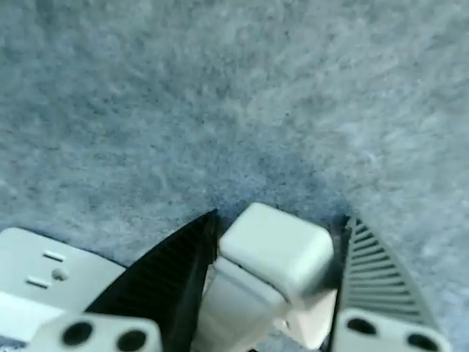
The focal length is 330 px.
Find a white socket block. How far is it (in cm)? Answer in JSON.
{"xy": [287, 251], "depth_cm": 9.9}
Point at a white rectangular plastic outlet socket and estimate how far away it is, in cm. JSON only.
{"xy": [49, 278], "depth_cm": 11.1}
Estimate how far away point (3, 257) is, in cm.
10.9
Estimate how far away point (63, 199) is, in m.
0.114
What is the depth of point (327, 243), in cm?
10.2
